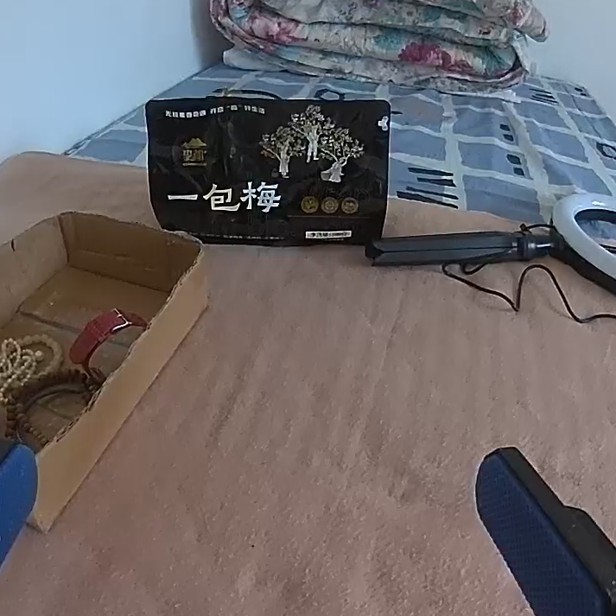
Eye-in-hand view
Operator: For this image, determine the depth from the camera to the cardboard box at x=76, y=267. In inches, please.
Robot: About 19.9 inches.
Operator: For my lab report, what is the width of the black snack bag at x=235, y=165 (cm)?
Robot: About 14.6 centimeters.
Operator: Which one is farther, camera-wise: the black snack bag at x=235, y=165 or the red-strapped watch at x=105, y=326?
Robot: The black snack bag.
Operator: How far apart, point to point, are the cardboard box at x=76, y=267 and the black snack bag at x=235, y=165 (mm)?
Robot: About 186 millimeters.
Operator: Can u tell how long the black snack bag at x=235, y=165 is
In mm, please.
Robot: About 235 millimeters.
